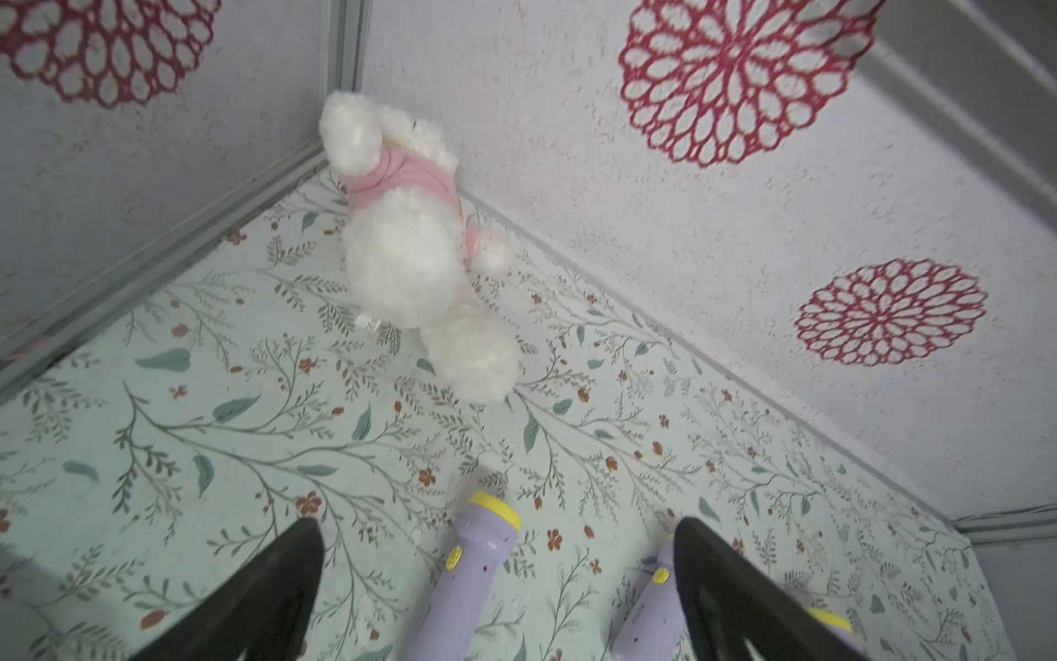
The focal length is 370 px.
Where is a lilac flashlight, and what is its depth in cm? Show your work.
Location: (490, 524)
Endpoints: (441, 575), (487, 595)
Size in the image = √((487 − 441)² + (595 − 575)²) = 50 px
Real size ≈ 3.5 cm
Distance = focal length × real size / size in the image = 370 × 3.5 / 50 = 25.9 cm
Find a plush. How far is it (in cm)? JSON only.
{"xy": [409, 237], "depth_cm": 20.0}
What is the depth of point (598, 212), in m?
0.502
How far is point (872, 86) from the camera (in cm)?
33.1
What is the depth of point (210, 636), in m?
0.063
